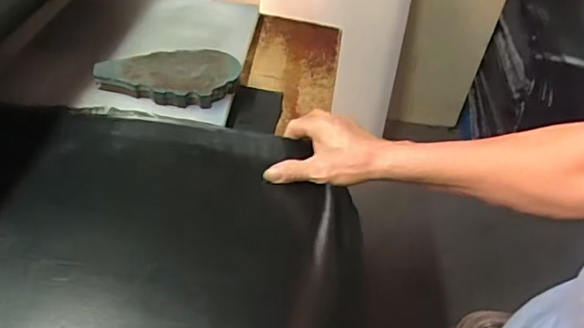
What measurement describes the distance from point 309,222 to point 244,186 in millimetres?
91

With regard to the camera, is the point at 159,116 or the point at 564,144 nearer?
the point at 564,144

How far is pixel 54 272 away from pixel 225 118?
0.885ft

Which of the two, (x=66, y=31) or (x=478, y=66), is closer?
(x=66, y=31)

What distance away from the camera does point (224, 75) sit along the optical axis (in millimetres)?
640

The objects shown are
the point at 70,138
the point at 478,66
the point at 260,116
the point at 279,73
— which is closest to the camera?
the point at 70,138

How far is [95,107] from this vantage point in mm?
596

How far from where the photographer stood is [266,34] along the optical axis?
0.812m

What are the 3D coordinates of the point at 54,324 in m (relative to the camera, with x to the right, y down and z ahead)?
(-0.189, 0.128, 0.400)

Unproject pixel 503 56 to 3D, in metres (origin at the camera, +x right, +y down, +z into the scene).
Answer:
(0.733, -0.371, 1.737)

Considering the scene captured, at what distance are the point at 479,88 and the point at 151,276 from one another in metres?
1.695

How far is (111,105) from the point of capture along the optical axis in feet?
1.964

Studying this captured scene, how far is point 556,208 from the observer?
477 mm

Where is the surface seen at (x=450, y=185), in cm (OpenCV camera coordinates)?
(16.0, 2.2, 50.7)

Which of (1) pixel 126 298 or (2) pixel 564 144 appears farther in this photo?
(2) pixel 564 144

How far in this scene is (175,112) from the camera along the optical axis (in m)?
0.604

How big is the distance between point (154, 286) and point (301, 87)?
1.295 feet

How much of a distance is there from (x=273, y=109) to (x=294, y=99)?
43 mm

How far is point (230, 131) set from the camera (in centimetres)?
58.3

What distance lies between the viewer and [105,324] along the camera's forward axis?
1.320 feet

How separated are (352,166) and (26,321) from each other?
1.056ft

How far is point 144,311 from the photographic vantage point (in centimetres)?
41.8

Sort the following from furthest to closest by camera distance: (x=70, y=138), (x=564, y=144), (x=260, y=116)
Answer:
(x=260, y=116), (x=70, y=138), (x=564, y=144)
